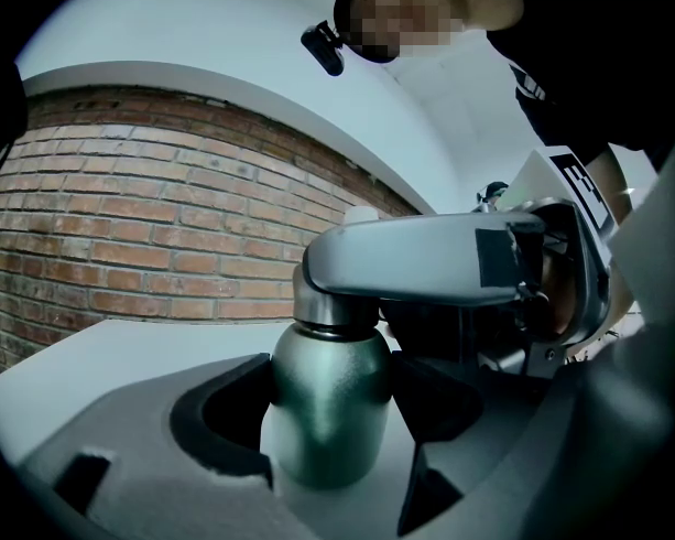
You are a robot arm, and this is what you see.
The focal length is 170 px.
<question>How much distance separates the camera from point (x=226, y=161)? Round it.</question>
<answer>39 cm</answer>
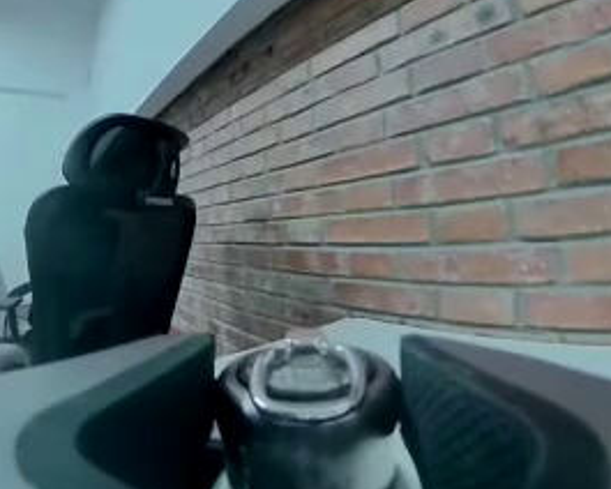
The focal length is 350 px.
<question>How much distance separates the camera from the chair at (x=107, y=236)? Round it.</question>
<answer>63 cm</answer>
